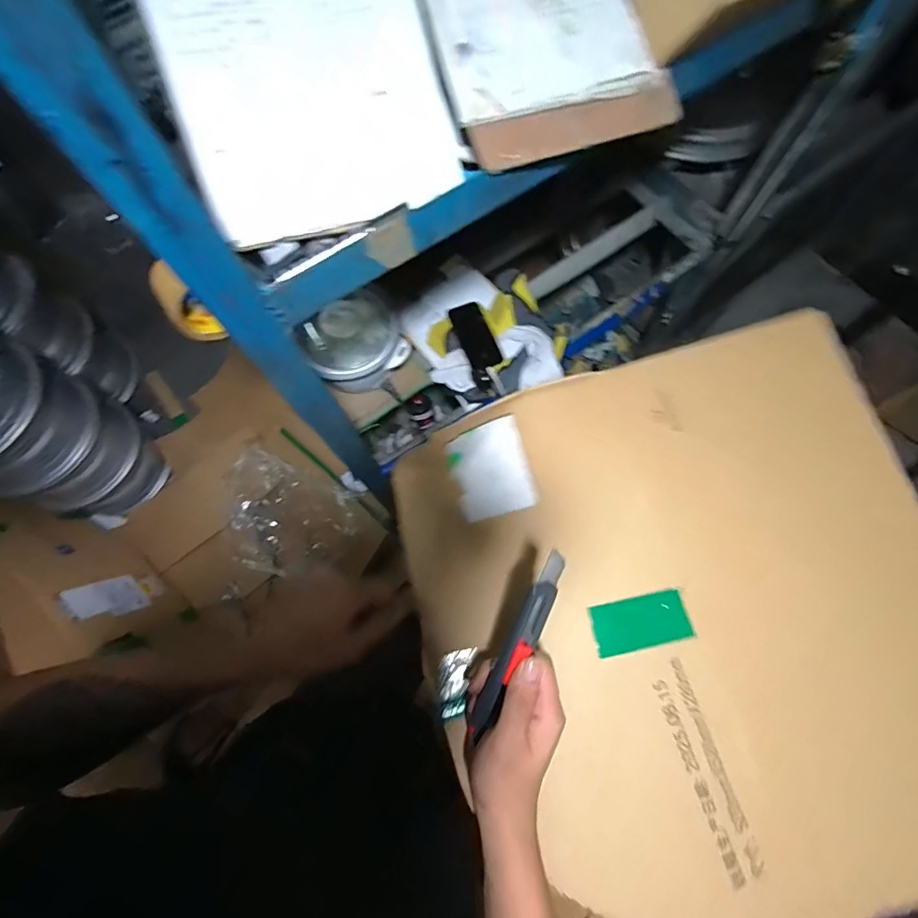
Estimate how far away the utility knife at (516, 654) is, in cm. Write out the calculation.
Edges: (564, 558), (470, 742)
Real span parallel to the image plane ≈ 16.4 cm
Span in the image = √((564 − 470)² + (742 − 558)²) = 207 px
Focal length ≈ 450 px
Distance from the camera = focal length × real span / span in the image = 450 × 16.4 / 207 = 35.7 cm
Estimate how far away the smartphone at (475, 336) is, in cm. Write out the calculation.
Edges: (460, 305), (490, 367)
Real span parallel to the image plane ≈ 14.9 cm
Span in the image = √((490 − 460)² + (367 − 305)²) = 69 px
Distance from the camera = focal length × real span / span in the image = 450 × 14.9 / 69 = 97.2 cm
